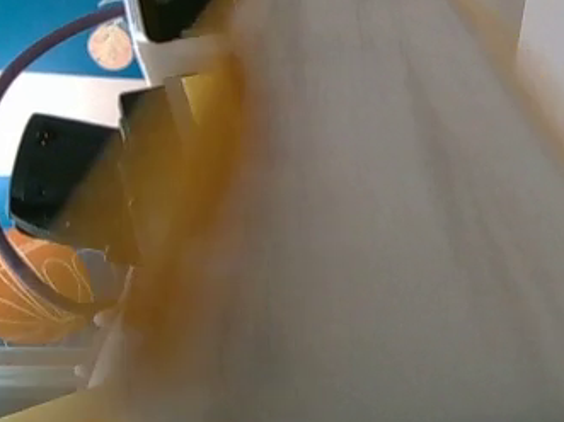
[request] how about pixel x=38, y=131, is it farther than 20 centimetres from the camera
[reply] Yes
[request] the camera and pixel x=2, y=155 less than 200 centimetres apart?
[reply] Yes
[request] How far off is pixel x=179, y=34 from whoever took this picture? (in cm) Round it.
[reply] 28
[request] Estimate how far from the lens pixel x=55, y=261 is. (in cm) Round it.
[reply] 83
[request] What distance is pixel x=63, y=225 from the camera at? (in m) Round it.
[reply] 0.35
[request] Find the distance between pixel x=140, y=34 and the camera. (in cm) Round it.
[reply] 28
